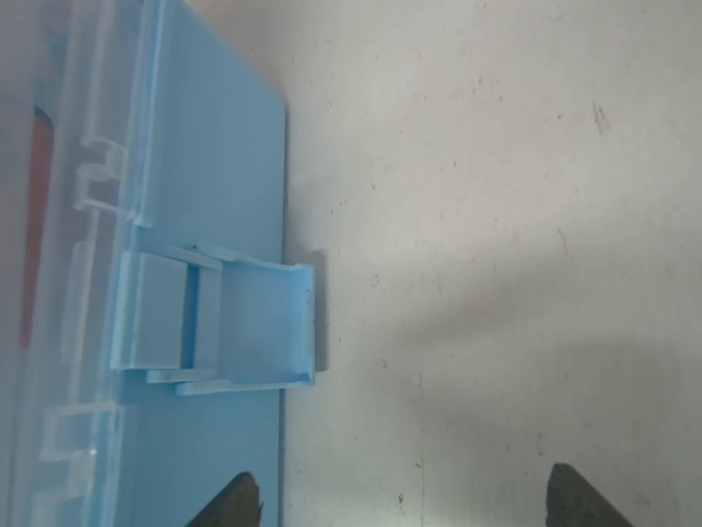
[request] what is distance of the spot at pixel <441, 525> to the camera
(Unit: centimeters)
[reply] 11.5 centimeters
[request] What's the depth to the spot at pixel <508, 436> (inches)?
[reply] 4.4 inches
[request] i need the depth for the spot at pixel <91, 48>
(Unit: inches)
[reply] 4.3 inches
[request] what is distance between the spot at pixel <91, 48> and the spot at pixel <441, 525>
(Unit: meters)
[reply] 0.178 meters
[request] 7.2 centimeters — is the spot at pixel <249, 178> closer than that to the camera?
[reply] no
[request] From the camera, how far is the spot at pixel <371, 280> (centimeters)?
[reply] 15.0 centimeters
